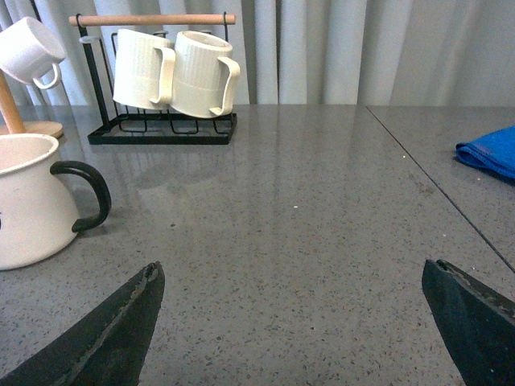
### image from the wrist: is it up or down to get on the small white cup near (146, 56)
up

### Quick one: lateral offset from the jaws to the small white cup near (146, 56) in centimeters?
left by 15.9

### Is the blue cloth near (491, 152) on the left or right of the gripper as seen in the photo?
right

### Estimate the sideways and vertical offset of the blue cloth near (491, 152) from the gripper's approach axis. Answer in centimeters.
right by 28.3 and down by 8.1

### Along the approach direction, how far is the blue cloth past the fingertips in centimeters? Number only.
29.7

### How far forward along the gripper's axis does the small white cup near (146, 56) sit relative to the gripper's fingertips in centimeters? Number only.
38.7

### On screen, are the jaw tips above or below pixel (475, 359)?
above

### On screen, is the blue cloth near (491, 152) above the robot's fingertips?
yes

